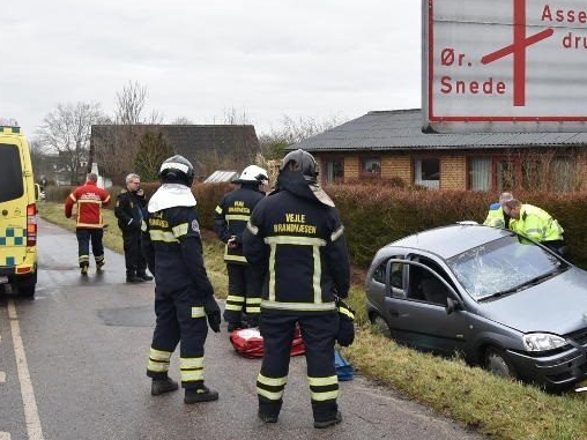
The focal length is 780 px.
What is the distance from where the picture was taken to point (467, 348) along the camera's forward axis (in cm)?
771

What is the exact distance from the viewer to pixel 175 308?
20.7ft

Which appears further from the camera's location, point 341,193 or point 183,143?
point 183,143

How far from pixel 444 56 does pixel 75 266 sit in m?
10.8

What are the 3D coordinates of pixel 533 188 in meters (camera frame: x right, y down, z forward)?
(4.88, -0.63, 15.70)

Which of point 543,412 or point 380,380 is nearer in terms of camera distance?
point 543,412

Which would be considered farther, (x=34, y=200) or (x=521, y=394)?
(x=34, y=200)

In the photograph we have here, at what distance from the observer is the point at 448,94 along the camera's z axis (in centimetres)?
780

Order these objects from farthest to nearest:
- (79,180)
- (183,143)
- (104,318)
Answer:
(79,180) → (183,143) → (104,318)

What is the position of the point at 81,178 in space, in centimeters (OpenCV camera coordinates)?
(-1796, -355, 6753)

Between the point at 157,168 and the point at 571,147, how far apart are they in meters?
22.9

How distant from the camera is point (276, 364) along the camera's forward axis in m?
5.47

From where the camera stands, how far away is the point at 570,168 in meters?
17.3

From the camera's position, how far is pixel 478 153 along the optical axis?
23782mm

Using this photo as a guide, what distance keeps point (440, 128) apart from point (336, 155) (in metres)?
21.3

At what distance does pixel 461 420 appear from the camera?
5.67m

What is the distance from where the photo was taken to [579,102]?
7.97 metres

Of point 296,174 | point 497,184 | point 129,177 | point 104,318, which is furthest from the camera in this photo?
point 497,184

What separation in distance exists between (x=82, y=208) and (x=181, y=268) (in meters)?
8.57

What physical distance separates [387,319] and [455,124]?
2527mm

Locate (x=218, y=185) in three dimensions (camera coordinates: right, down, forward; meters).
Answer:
(-2.21, -1.03, 23.40)

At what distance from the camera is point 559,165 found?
58.1ft

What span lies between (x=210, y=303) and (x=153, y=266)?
1.00m
